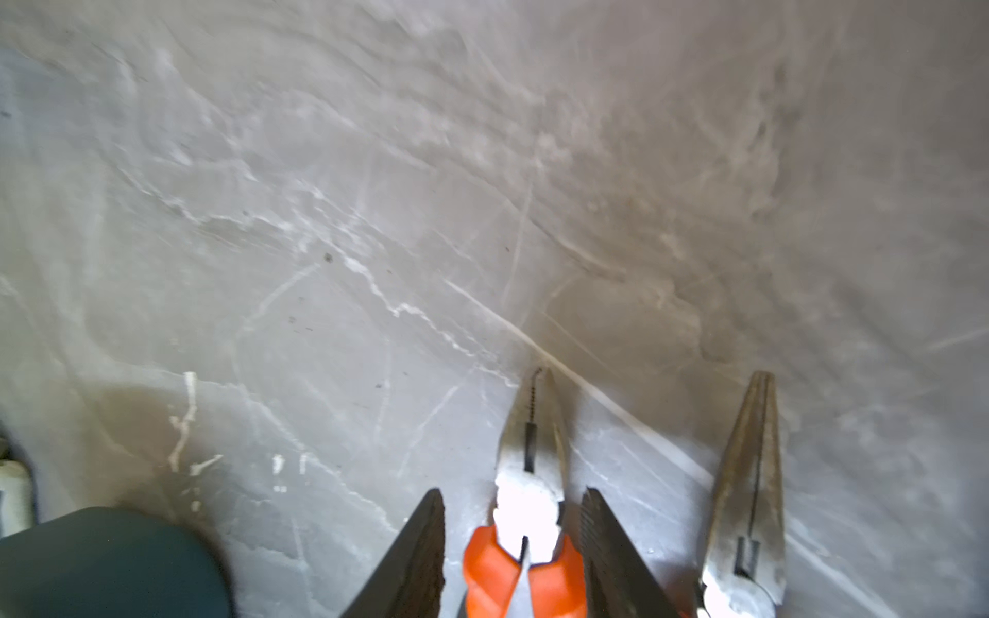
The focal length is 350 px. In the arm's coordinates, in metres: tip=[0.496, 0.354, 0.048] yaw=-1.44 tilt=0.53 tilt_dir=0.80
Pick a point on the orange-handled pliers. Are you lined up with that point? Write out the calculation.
Orange-handled pliers: pixel (530, 466)
Where the gripper would land: (526, 476)
Offset right in the picture ≈ 0.002 m
Offset up in the picture ≈ 0.004 m
Picture right, in the arm's axes = (cos(yaw), sin(yaw)) = (cos(-1.44), sin(-1.44)) = (0.130, -0.991)
Picture up, in the arm's axes = (-sin(yaw), cos(yaw)) = (0.991, 0.130)
Move = offset right × picture right + offset up × picture up = 0.002 × (0.130, -0.991) + 0.004 × (0.991, 0.130) = (0.004, -0.001) m
New position = tip + move = (0.496, 0.354) + (0.004, -0.001) = (0.500, 0.353) m
Distance to move = √(0.004² + (-0.001)²) = 0.004 m
Lined up (within 0.02 m)? 0.004 < 0.02, so yes
